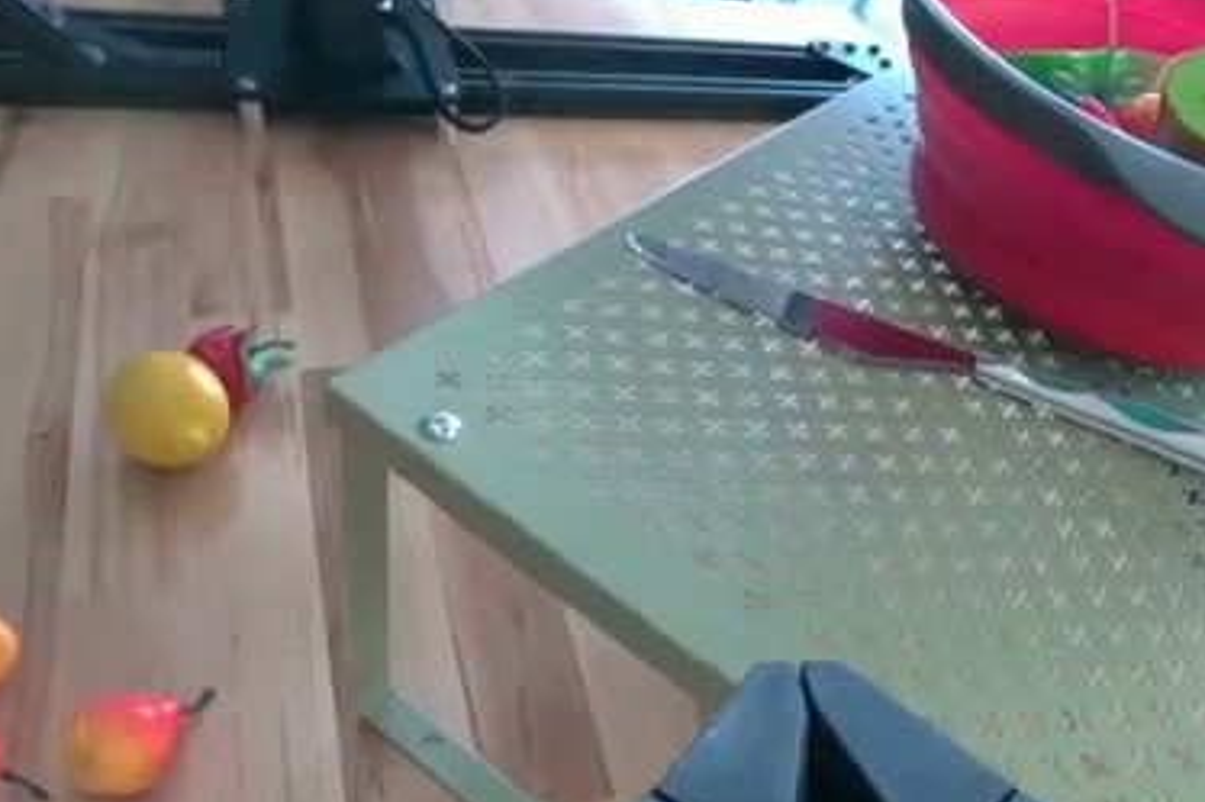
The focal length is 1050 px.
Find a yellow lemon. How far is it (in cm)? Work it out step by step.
Pixel: (165, 401)
Endpoints: (169, 352), (169, 468)
Apparent size = 468 - 352 = 116 px
True size ≈ 4.5 cm
Distance = focal length · true size / apparent size = 1050 · 4.5 / 116 = 40.7 cm
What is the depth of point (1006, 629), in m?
0.247
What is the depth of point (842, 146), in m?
0.380
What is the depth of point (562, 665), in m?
0.392
